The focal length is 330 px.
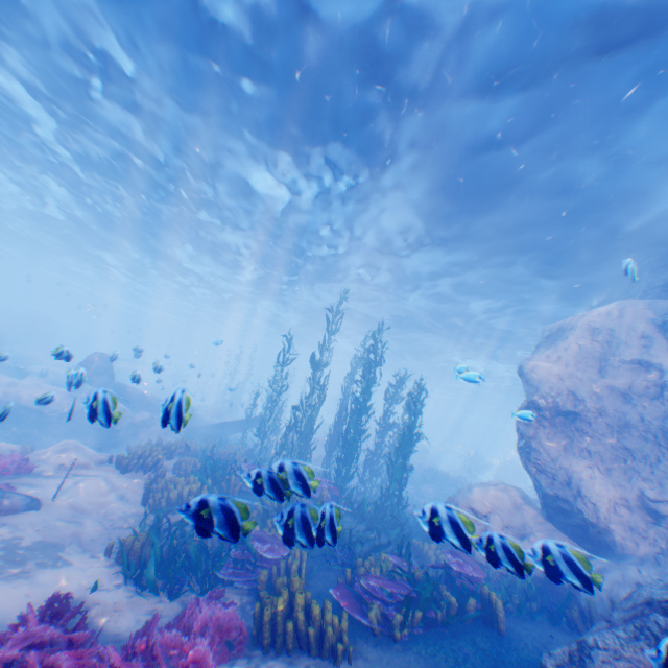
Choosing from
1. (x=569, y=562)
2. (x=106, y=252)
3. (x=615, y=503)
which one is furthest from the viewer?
(x=106, y=252)

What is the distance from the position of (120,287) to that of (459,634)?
5509cm

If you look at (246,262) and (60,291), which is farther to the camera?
(60,291)

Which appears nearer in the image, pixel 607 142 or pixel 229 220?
pixel 607 142

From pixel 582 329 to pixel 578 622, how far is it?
8978mm

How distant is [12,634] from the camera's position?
4.00 m

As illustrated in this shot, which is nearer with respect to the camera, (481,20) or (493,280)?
(481,20)

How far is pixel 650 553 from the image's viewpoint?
24.8 ft

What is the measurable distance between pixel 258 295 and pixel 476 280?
68.1 ft

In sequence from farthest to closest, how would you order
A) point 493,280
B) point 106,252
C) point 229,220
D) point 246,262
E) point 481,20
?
1. point 106,252
2. point 246,262
3. point 229,220
4. point 493,280
5. point 481,20

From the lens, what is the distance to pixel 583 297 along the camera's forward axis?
16453 millimetres

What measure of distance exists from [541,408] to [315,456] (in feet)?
57.9

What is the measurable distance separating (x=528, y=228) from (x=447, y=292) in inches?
292

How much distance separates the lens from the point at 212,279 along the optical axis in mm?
31344

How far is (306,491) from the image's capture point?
4.54 meters

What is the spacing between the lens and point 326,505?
14.0 feet

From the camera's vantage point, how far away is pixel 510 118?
913cm

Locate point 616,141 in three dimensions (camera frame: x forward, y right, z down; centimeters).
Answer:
(891, 754, -514)

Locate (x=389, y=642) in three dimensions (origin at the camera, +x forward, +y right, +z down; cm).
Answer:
(527, 88, 486)

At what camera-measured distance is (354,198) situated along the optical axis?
563 inches

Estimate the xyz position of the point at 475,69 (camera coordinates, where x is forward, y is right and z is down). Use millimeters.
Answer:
(8242, 3490, -6529)

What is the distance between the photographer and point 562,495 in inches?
347

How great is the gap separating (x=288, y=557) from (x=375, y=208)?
12.9m
